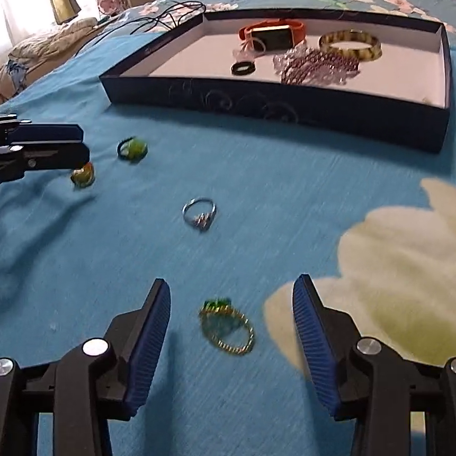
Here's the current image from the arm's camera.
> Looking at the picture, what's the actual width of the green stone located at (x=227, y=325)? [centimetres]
1.8 centimetres.
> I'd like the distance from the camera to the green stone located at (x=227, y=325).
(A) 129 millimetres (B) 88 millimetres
A
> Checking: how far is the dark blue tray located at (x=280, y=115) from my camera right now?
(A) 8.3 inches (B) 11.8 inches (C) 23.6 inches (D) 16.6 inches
A
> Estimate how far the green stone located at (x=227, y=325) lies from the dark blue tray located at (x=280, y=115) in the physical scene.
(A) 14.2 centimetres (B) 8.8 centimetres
A
